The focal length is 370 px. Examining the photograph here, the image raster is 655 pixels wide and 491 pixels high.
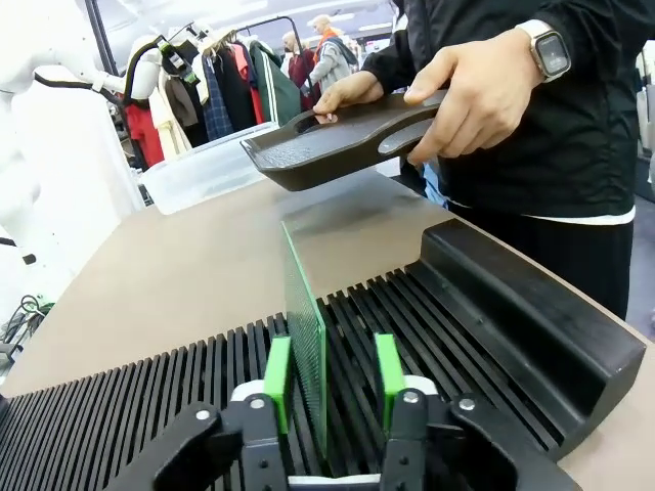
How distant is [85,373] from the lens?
0.953 feet

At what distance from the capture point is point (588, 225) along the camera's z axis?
37.2 cm

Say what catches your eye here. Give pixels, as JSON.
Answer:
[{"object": "upright PCB", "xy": [306, 327]}]

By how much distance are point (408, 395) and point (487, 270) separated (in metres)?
0.125

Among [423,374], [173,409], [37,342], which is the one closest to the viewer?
[423,374]

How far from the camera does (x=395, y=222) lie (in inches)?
15.90

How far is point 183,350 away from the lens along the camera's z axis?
256mm

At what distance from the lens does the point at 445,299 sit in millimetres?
227

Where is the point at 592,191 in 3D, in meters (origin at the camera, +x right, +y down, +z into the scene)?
(0.311, -0.072, 0.353)

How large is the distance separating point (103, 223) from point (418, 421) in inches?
83.09

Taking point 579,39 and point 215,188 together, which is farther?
point 215,188

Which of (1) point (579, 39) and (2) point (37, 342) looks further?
(2) point (37, 342)

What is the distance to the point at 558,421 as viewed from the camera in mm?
127

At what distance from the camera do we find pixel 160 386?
0.736 ft

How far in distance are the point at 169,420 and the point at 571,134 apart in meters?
0.460

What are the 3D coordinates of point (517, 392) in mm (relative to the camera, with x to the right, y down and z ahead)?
(91, 67, 153)

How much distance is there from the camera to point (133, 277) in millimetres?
486

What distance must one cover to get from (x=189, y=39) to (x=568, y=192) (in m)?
0.841
